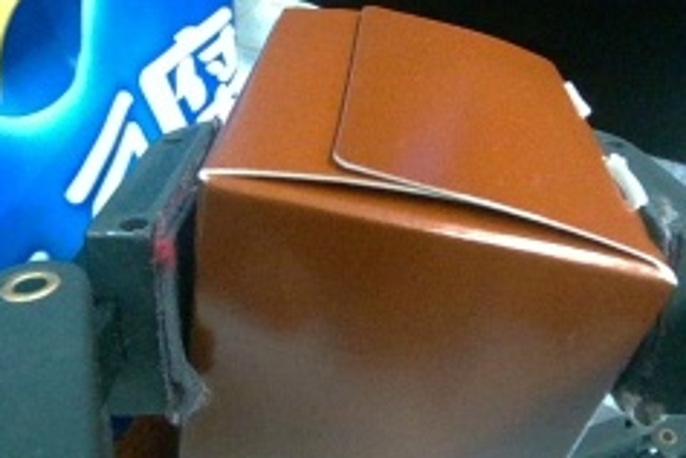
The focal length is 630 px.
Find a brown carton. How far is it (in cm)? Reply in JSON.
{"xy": [435, 279], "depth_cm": 7.4}
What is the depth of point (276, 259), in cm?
7.3
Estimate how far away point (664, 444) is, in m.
0.20
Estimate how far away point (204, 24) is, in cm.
15.7
